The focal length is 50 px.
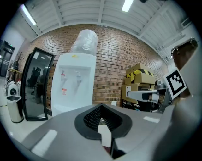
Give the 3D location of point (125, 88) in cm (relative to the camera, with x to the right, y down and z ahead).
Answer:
(35.8, 12.0, 63.8)

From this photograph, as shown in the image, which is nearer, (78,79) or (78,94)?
(78,79)

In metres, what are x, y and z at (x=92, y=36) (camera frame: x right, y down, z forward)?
(-0.087, -0.481, 0.410)

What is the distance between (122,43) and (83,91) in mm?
1314

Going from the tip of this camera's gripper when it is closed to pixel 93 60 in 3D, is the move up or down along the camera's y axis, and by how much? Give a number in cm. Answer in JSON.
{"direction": "up", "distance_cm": 18.7}

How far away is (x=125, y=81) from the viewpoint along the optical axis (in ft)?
2.20

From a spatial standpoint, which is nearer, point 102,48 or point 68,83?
point 68,83

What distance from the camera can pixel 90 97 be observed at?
0.28 metres

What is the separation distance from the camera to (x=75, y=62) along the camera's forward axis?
28.8 cm

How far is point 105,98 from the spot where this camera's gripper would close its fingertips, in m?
0.64

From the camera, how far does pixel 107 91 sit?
28.30 inches

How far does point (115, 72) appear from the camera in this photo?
78.4cm

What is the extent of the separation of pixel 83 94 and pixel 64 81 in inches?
6.52

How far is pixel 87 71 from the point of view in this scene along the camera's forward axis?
1.069ft

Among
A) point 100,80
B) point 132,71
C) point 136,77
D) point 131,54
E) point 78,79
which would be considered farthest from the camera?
point 131,54

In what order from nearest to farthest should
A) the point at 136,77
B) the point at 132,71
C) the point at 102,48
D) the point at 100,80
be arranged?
the point at 136,77 → the point at 132,71 → the point at 100,80 → the point at 102,48

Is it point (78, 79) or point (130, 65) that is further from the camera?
point (130, 65)

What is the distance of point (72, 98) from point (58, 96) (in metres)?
0.12

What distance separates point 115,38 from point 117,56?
1.864ft

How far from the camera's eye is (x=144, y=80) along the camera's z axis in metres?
0.41

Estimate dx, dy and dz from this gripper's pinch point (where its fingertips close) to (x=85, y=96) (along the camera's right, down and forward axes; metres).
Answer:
(-0.110, 0.051, 0.187)

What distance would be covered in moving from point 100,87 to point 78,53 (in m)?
0.54

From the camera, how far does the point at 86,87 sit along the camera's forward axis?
0.31 metres

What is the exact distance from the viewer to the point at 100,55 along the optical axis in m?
0.79

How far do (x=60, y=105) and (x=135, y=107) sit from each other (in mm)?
709

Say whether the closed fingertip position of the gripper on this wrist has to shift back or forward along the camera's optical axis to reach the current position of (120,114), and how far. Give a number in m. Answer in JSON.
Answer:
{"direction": "back", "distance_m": 0.051}

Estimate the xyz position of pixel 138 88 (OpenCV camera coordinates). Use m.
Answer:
(0.401, 0.092, 0.425)
